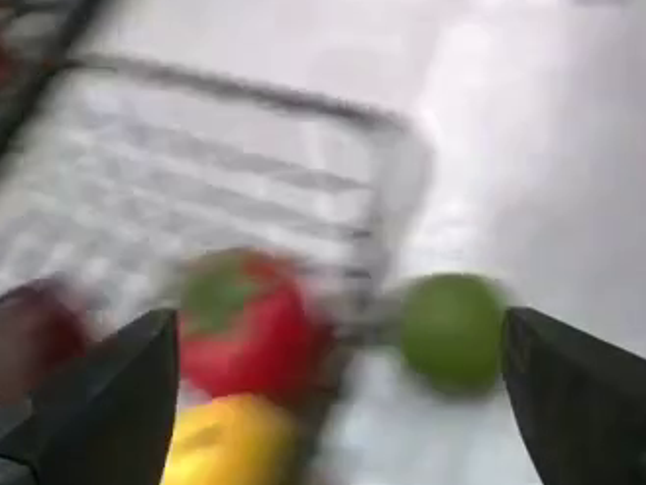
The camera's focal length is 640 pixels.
[request] Tell me whether the jaws would still fall short of the red fruit @ (244, 323) once pushed 8.8 cm along their axis.
[reply] Yes.
[request] Relative to the hand, does the red fruit @ (244, 323) fall on the left or right?
[reply] left
